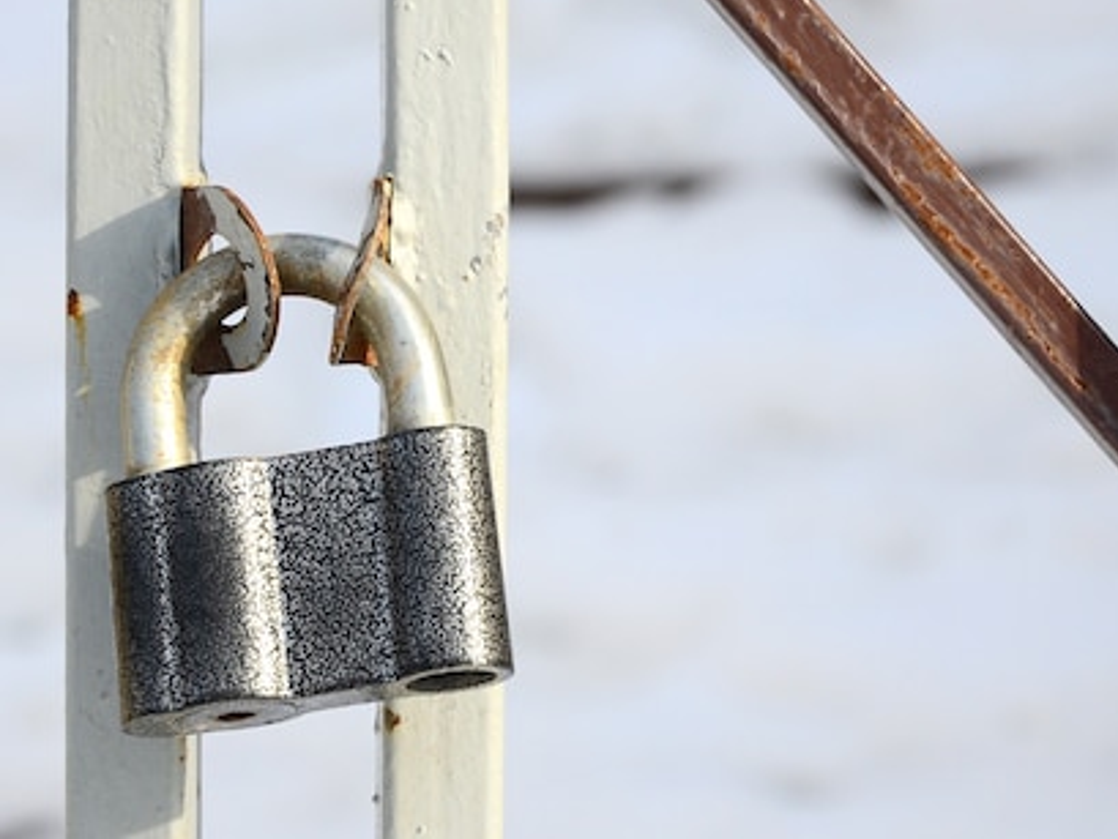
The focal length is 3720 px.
The distance from the camera to the grey padlock seen at (x=299, y=526) is 738 mm.
The range from the camera to the spot at (x=452, y=315) is 793 mm.
Measured in 3D, the distance from the spot at (x=471, y=203) to the grey padlock seen at (x=299, y=526) is 90 mm.
